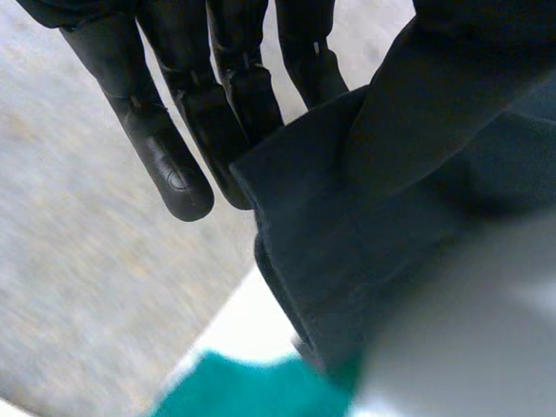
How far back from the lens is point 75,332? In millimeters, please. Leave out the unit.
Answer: 564
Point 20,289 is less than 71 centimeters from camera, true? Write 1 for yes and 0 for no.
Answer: 1
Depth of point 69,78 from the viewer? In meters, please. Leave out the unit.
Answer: 0.548
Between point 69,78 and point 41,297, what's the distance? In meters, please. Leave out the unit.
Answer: 0.323
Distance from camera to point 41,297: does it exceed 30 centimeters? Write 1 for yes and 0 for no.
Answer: 1
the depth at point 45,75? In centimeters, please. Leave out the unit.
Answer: 54.2
